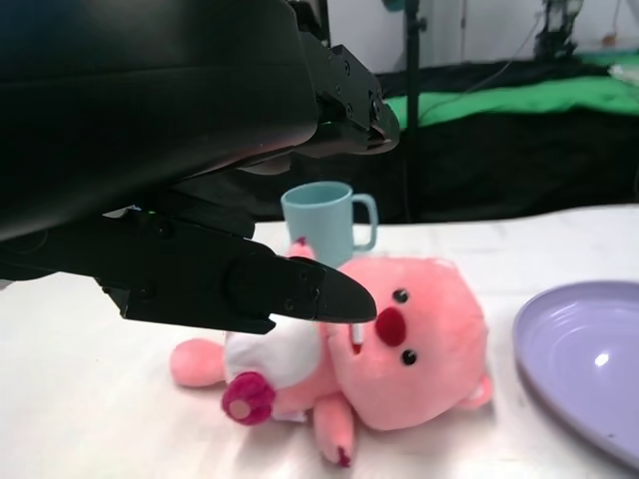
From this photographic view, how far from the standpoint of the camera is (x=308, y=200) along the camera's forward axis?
460 millimetres

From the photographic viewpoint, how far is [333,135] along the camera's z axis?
4.67 inches

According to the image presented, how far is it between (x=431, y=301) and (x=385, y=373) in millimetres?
52

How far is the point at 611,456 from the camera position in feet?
0.810

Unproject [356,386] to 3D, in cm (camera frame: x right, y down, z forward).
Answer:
(1.9, 8.8, 23.6)

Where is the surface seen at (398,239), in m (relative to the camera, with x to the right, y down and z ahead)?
(0.104, -0.001, 0.557)

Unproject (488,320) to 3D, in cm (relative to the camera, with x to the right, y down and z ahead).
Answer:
(15.7, 7.8, 37.9)

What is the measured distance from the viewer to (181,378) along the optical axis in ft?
1.090

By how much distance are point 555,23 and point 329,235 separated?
1.150m

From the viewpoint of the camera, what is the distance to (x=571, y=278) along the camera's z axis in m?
0.430

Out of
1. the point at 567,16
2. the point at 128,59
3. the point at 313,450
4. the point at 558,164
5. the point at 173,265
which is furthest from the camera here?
the point at 567,16

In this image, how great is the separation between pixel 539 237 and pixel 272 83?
539 millimetres

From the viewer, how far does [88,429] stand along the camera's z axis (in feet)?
1.016

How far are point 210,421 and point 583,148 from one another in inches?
34.75

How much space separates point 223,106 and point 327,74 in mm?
52

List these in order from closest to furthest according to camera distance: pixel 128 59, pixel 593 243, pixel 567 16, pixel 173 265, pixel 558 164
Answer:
pixel 128 59 → pixel 173 265 → pixel 593 243 → pixel 558 164 → pixel 567 16

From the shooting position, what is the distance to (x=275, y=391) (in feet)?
0.825

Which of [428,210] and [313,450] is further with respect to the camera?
[428,210]

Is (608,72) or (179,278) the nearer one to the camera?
(179,278)

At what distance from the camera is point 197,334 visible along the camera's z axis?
0.403 metres

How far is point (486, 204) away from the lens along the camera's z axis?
93.4 centimetres

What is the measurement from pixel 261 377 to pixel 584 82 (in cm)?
106.4

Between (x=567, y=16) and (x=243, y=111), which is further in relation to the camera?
(x=567, y=16)
